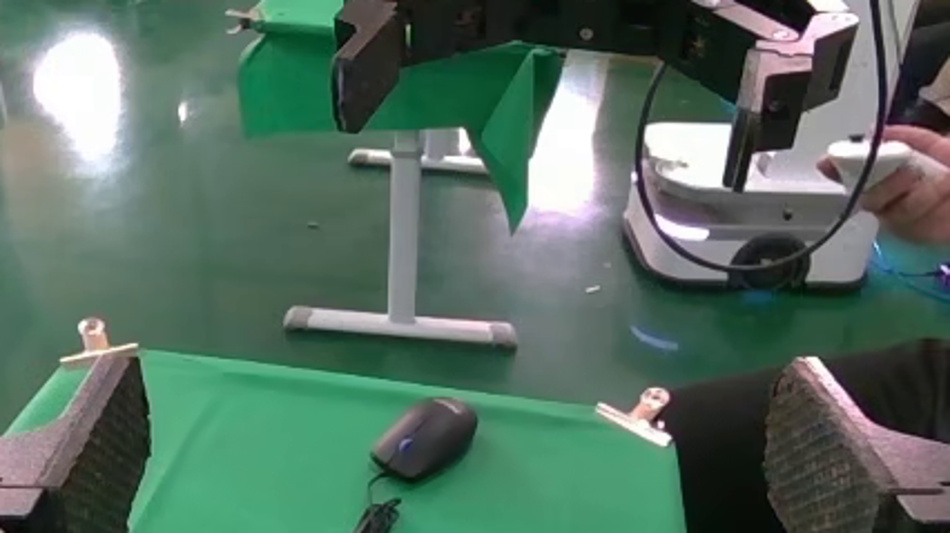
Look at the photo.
For a two-finger grasp, how wide is the mouse seen at 427,435 (cm)? Tell me briefly. -> Around 6.2 centimeters across.
I want to know how far the mouse seen at 427,435 is from the camera. [cm] Tell me briefly. -> Around 84.0 centimeters.
